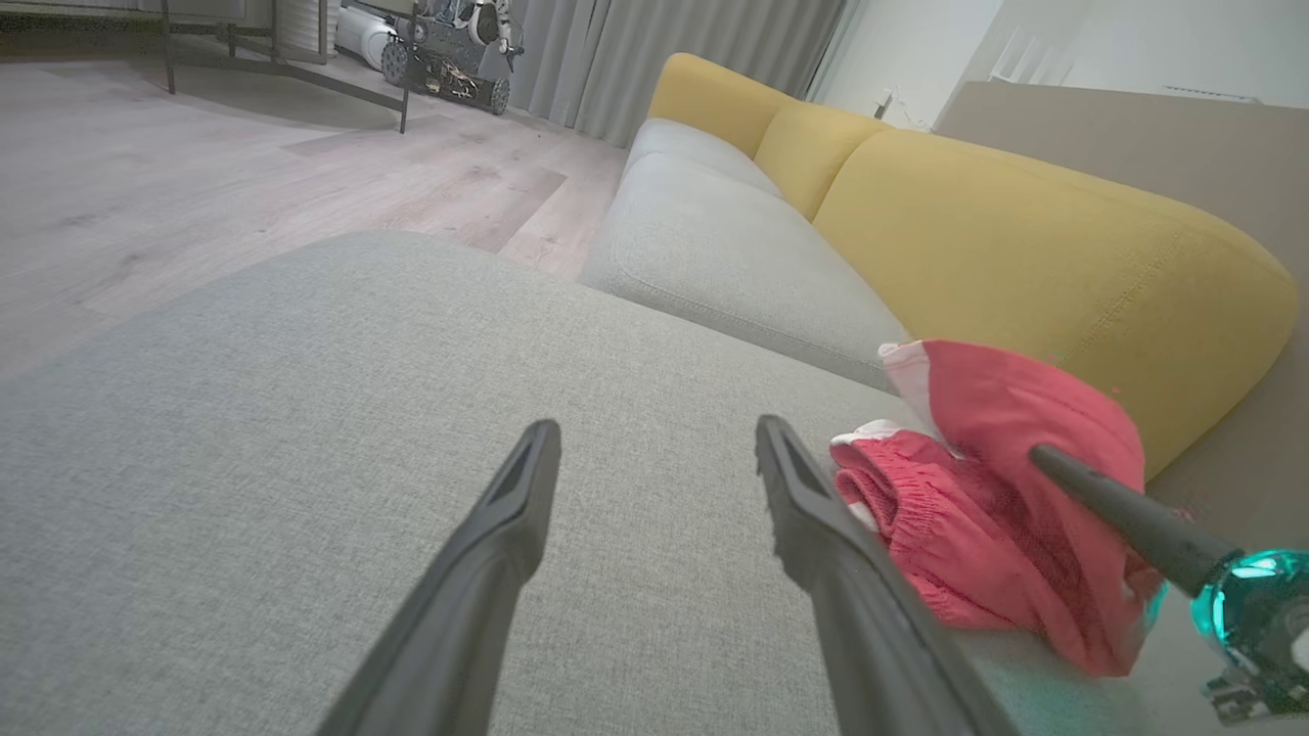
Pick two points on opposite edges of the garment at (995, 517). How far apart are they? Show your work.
True span: about 14.4 cm
Opposite edges: (958, 626), (1049, 365)
Span in pixels = sqrt((1049 - 958)^2 + (626 - 365)^2) = 276 px
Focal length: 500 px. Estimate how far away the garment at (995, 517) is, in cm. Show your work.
Depth = focal length * true span / span in pixels = 500 * 14.4 / 276 = 26.1 cm
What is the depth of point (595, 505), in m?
0.250
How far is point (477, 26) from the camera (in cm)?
276.5
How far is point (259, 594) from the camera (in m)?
0.172
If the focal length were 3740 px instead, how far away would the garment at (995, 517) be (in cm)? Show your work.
Depth = focal length * true span / span in pixels = 3740 * 14.4 / 276 = 195.1 cm
